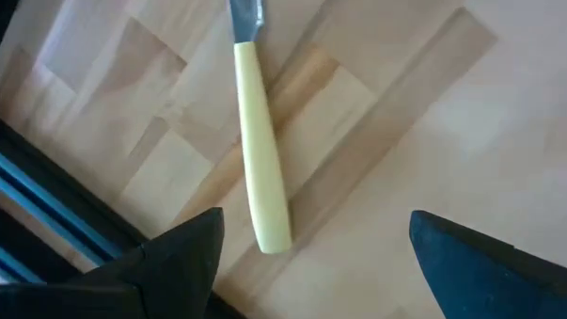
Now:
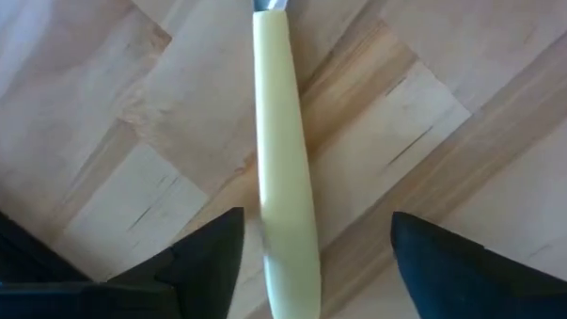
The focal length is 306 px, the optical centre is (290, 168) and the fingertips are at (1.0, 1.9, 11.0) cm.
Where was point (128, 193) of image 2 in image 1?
[162, 165]
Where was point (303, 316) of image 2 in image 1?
[280, 244]
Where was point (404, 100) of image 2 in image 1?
[334, 91]
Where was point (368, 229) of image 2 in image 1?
[320, 180]
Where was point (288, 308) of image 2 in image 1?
[269, 238]
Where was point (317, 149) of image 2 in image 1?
[281, 128]
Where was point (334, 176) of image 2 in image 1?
[294, 146]
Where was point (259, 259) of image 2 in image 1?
[248, 207]
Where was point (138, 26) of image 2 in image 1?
[168, 57]
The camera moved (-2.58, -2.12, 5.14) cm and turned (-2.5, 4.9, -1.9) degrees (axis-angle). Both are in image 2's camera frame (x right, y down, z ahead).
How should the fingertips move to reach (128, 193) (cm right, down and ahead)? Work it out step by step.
Same point in image 1: (162, 165)
Lens distortion: small
Corrected for the turn = (162, 165) rotated by (2.5, -4.9, 1.9) degrees = (130, 146)
Disparity in y = 146 - 193 = -47 px
Pixels from centre = 146 - 168 = -22 px
Depth = (focal length * move down - pixels from centre * move ahead) / disparity = (306 * (-2.12) - (-22) * 5.14) / (-47) = (-648.72 - (-113.08)) / (-47) = -535.64 / (-47) = 11.4 cm
Right of the camera = (x - centre x) * depth / focal length = (128 - 290) * 11.4 / 306 = -6.0 cm
Down from the camera = (y - centre y) * depth / focal length = (193 - 168) * 11.4 / 306 = 0.9 cm
From the fingertips = (right, down, depth) - fingertips = (-6.0, 0.9, 11.4) - (1.0, 1.9, 11.0) = (-7.0, -1.0, 0.4) cm
Between the fingers? no
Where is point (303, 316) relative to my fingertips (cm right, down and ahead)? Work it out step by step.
Same point in image 1: (280, 244)
Lens distortion: small
Corrected for the turn = (280, 244) rotated by (2.5, -4.9, 1.9) degrees = (252, 230)
Disparity in y = 230 - 316 = -86 px
Pixels from centre = 230 - 168 = 62 px
Depth = (focal length * move down - pixels from centre * move ahead) / disparity = (306 * (-2.12) - 62 * 5.14) / (-86) = (-648.72 - 318.68) / (-86) = -967.4 / (-86) = 11.2 cm
Right of the camera = (x - centre x) * depth / focal length = (303 - 290) * 11.2 / 306 = 0.5 cm
Down from the camera = (y - centre y) * depth / focal length = (316 - 168) * 11.2 / 306 = 5.4 cm
From the fingertips = (right, down, depth) - fingertips = (0.5, 5.4, 11.2) - (1.0, 1.9, 11.0) = (-0.5, 3.5, 0.2) cm
Between the fingers? no
